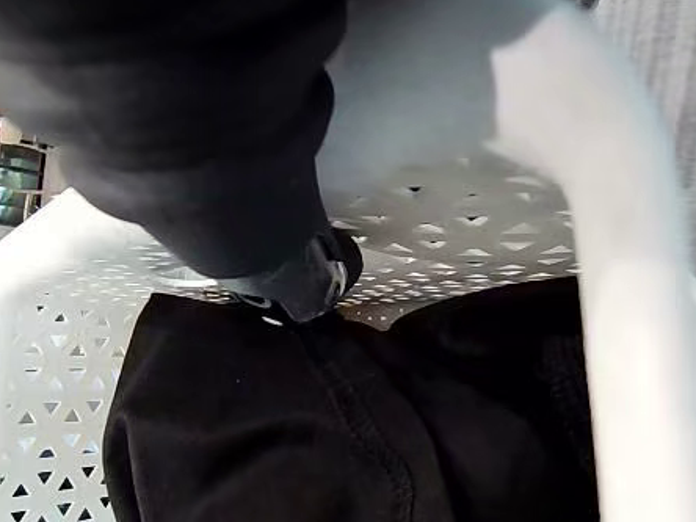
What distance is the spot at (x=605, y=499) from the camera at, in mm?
68

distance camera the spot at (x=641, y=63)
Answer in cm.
66.0

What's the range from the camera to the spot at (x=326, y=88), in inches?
2.5

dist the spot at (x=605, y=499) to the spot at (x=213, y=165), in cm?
7.2

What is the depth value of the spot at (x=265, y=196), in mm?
66

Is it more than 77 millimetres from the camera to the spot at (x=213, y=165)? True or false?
false

